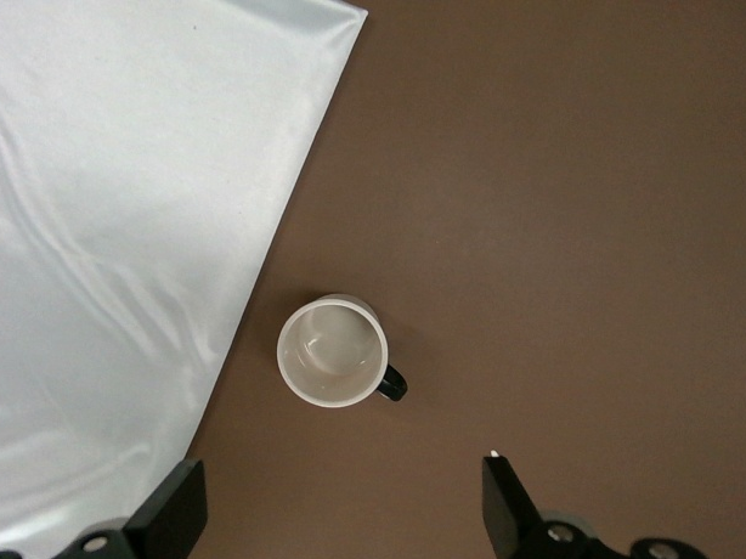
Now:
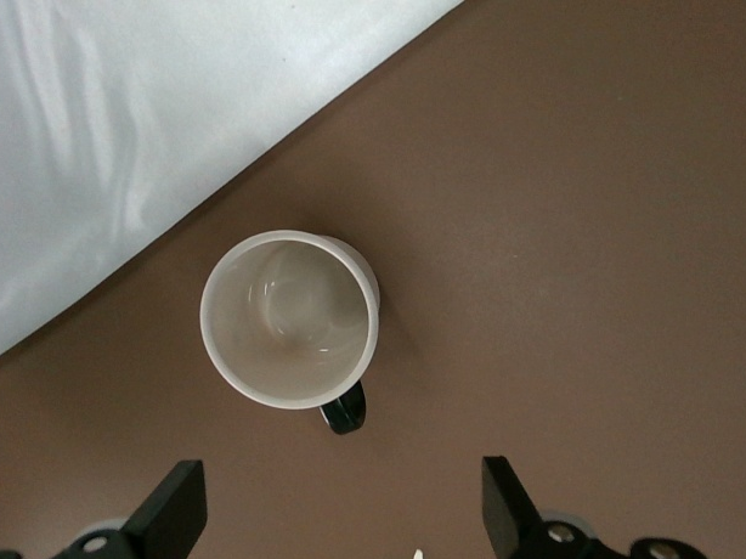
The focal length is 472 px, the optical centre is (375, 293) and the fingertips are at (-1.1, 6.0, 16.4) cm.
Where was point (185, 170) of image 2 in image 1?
[220, 308]
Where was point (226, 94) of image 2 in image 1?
[218, 251]
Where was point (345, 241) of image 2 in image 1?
[336, 292]
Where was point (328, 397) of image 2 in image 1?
[376, 384]
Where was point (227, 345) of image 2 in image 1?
[308, 388]
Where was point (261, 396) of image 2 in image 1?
[342, 402]
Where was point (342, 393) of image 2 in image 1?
[383, 374]
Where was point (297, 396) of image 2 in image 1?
[360, 392]
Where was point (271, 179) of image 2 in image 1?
[272, 283]
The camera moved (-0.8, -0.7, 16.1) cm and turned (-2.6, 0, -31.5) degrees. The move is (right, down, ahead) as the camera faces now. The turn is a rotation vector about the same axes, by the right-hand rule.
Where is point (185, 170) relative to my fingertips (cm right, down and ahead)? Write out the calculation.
In image 1: (220, 308)
Lens distortion: small
With the camera's turn undone = (220, 308) rotated by (2.6, 0, 31.5) degrees = (240, 204)
Parallax in x = 240 - 185 = 55 px
Pixels from centre = 240 - 375 = -135 px
Depth = (focal length * move right - pixels from centre * move ahead) / parallax = (472 * (-0.8) - (-135) * 16.1) / 55 = (-377.6 - (-2173.5)) / 55 = 1795.9 / 55 = 32.7 cm
Right of the camera = (x - centre x) * depth / focal length = (185 - 375) * 32.7 / 472 = -13.2 cm
Down from the camera = (y - centre y) * depth / focal length = (170 - 293) * 32.7 / 472 = -8.5 cm
From the fingertips = (right, down, depth) - fingertips = (-13.2, -8.5, 32.7) - (-1.1, 6.0, 16.4) = (-12.1, -14.5, 16.3) cm
Is that point where the fingertips would close? no
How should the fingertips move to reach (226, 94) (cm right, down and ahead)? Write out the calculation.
In image 1: (218, 251)
Lens distortion: small
With the camera's turn undone = (218, 251) rotated by (2.6, 0, 31.5) degrees = (268, 154)
Parallax in y = 154 - 94 = 60 px
Pixels from centre = 154 - 293 = -139 px
Depth = (focal length * move down - pixels from centre * move ahead) / parallax = (472 * (-0.7) - (-139) * 16.1) / 60 = (-330.4 - (-2237.9)) / 60 = 1907.5 / 60 = 31.8 cm
Right of the camera ≈ -10.2 cm
Down from the camera ≈ -13.6 cm
From the fingertips = (right, down, depth) - fingertips = (-10.2, -13.6, 31.8) - (-1.1, 6.0, 16.4) = (-9.1, -19.6, 15.4) cm
Is that point where the fingertips would close? no
